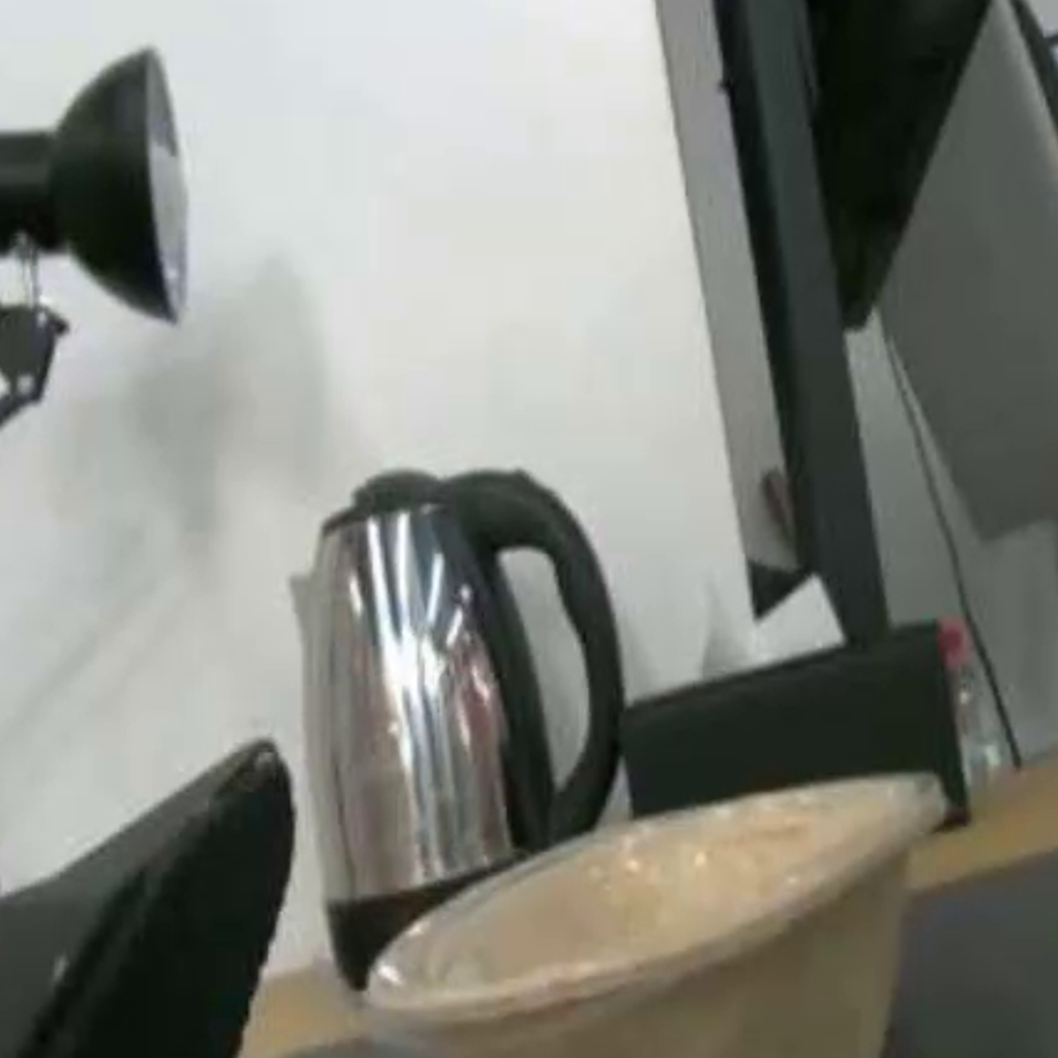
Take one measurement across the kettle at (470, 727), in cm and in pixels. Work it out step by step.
Real size ≈ 19.5 cm
Edges: (309, 734), (616, 721)
Size in pixels = √((616 - 309)² + (734 - 721)²) = 307 px
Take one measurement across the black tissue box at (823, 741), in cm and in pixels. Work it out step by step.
Real size ≈ 20.8 cm
Edges: (625, 773), (954, 721)
Size in pixels = √((954 - 625)² + (773 - 721)²) = 333 px
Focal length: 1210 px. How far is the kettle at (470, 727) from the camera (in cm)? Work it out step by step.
Depth = focal length · real size / size in pixels = 1210 · 19.5 / 307 = 76.9 cm
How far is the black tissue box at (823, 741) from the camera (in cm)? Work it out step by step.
Depth = focal length · real size / size in pixels = 1210 · 20.8 / 333 = 75.6 cm
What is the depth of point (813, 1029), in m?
0.311
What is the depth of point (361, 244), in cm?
88.8
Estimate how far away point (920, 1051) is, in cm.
42.7
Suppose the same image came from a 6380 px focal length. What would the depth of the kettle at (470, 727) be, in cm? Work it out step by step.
Depth = focal length · real size / size in pixels = 6380 · 19.5 / 307 = 405.2 cm
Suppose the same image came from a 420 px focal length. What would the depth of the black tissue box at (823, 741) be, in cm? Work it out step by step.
Depth = focal length · real size / size in pixels = 420 · 20.8 / 333 = 26.2 cm
